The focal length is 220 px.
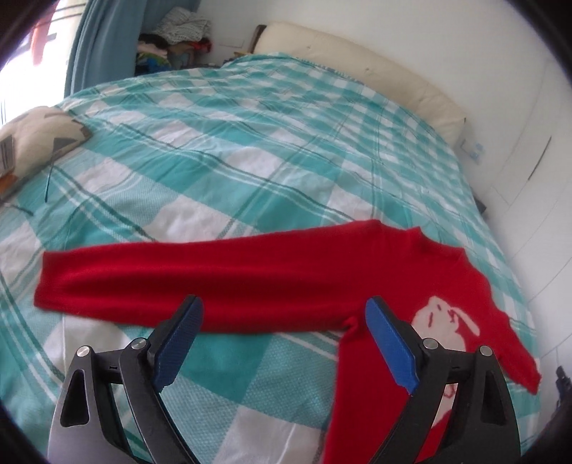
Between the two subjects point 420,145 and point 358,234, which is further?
point 420,145

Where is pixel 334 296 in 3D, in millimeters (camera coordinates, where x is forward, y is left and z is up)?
(214, -51, -59)

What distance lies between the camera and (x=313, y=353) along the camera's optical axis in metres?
0.175

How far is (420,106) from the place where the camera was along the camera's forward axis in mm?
1071

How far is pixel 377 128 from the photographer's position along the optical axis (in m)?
0.943

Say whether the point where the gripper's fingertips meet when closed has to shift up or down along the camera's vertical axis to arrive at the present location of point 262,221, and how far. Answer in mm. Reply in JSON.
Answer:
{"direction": "up", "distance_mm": 53}

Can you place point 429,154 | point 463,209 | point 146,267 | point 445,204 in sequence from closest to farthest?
1. point 146,267
2. point 445,204
3. point 463,209
4. point 429,154

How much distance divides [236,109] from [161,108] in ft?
0.669

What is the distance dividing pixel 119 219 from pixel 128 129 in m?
0.263

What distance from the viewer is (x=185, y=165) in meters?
0.285

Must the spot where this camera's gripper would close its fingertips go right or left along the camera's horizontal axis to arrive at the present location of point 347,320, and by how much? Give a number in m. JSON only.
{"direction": "right", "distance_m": 0.063}

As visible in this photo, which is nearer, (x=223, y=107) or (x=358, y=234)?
(x=358, y=234)

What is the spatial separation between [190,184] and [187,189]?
0.010m

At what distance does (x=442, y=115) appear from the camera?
104.9cm

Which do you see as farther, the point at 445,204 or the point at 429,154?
the point at 429,154

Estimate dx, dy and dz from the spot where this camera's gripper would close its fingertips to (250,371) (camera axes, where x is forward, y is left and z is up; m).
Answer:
(0.017, 0.025, -0.068)

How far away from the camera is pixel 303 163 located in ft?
1.241

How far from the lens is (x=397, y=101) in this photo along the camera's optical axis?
3.592 feet

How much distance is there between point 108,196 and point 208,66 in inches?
73.74

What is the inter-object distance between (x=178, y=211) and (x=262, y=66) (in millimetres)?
1306

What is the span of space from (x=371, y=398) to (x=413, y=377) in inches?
5.39

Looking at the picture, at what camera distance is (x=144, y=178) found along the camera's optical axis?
24.5cm

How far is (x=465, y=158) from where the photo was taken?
1273mm

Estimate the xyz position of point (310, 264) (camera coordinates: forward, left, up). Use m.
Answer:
(0.231, -0.029, -0.029)

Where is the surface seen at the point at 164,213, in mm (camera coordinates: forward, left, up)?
(222, 132, 26)

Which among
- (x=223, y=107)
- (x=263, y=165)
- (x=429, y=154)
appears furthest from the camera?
(x=429, y=154)

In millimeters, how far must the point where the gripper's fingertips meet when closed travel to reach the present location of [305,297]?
80
